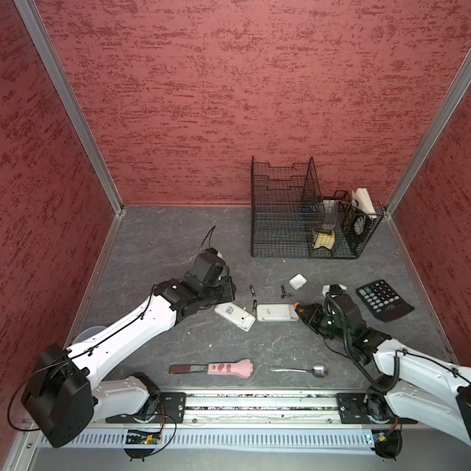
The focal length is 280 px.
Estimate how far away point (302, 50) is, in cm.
79.7
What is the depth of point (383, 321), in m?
0.883
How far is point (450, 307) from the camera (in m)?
0.922
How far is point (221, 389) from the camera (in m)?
0.796
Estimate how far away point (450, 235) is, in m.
0.924
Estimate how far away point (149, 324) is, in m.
0.508
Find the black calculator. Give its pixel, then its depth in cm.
(378, 296), 95.2 cm
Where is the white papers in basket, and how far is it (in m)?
(360, 198), 0.998 m
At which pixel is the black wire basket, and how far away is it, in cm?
(291, 218), 120.5 cm
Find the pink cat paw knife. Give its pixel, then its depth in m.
(243, 368), 0.796 m
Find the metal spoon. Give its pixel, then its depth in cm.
(320, 371), 79.0 cm
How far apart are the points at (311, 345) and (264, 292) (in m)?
0.222
